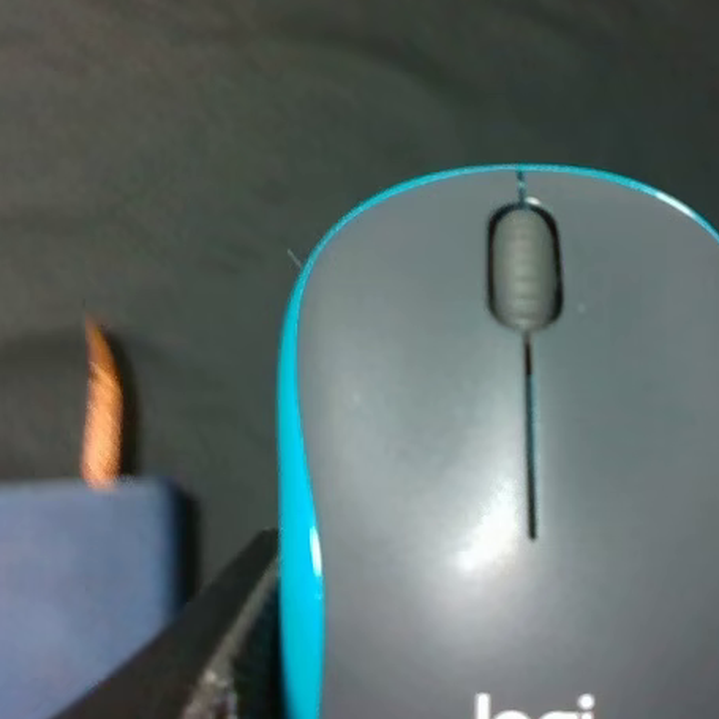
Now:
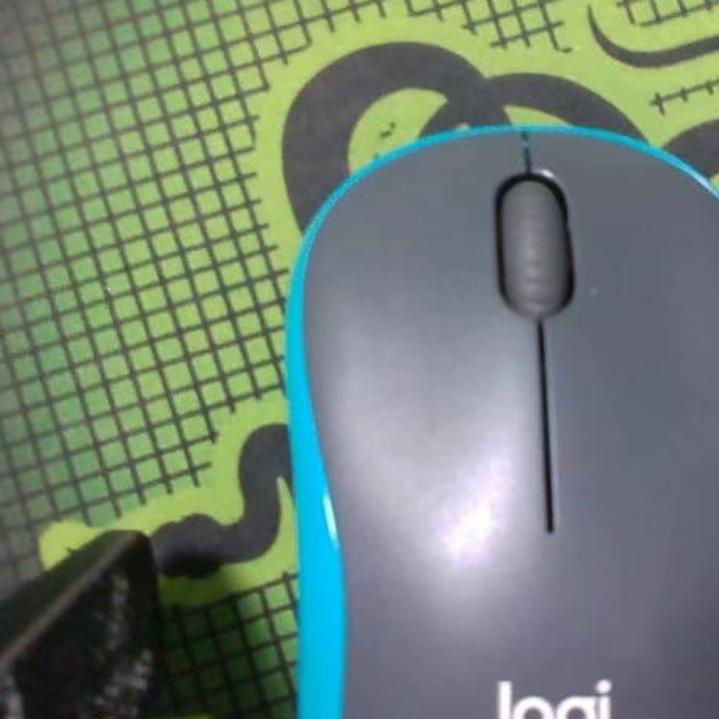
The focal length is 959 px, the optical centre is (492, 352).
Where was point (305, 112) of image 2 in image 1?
out of view
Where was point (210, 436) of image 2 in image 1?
out of view
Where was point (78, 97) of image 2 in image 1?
out of view
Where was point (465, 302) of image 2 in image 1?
moved
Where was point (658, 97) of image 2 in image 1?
out of view
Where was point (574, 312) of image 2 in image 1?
moved
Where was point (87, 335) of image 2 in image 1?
out of view
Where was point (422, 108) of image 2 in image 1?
out of view
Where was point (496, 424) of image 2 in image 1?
moved
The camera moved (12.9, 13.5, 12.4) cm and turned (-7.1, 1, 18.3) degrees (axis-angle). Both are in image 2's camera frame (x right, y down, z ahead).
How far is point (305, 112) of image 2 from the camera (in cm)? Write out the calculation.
In image 1: out of view, so can't triangulate
Depth by eye: about 13.3 cm
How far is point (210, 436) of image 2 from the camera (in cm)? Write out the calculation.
In image 1: out of view, so can't triangulate
Depth by eye: about 12.9 cm
